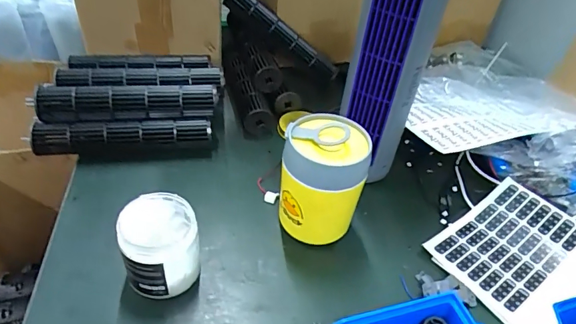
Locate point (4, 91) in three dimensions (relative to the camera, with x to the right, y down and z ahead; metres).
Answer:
(-0.780, -0.194, 1.139)

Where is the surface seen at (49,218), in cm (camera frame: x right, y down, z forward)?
(-57.8, 13.7, 100.2)

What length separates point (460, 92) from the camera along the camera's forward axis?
0.640 m

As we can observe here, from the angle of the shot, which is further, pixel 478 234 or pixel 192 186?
pixel 192 186

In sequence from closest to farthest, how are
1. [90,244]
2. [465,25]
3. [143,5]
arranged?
[90,244]
[143,5]
[465,25]

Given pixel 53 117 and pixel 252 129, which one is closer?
pixel 53 117

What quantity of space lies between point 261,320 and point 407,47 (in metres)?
0.322

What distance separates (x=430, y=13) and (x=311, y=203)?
23.5 cm

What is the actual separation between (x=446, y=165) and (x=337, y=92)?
228 millimetres

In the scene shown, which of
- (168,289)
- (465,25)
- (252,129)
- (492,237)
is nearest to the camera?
(168,289)

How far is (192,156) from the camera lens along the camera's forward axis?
592mm

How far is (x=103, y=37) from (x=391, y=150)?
515 millimetres

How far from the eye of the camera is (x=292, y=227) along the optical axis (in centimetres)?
48.4

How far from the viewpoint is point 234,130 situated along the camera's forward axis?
2.151 feet

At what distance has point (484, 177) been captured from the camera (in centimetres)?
59.3

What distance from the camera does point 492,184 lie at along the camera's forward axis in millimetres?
582

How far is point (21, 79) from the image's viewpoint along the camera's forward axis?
1140mm

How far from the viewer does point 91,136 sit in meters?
0.562

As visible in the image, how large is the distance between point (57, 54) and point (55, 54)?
1.0 centimetres

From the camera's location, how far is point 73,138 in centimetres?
55.4

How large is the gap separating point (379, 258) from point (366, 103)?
188mm

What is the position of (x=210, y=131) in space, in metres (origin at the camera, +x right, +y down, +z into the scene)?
(-0.109, -0.043, 0.584)

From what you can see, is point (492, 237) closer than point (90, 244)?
No
